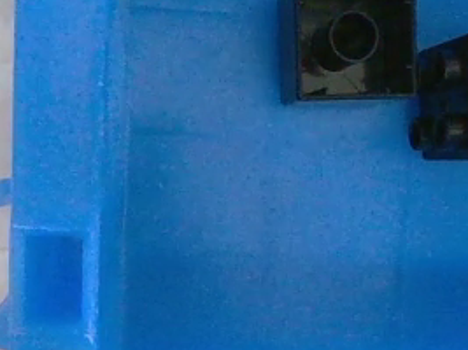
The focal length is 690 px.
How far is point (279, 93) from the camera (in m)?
0.194
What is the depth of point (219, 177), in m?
0.194
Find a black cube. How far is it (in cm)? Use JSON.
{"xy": [347, 23], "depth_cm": 17.3}
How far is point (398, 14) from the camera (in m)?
0.178
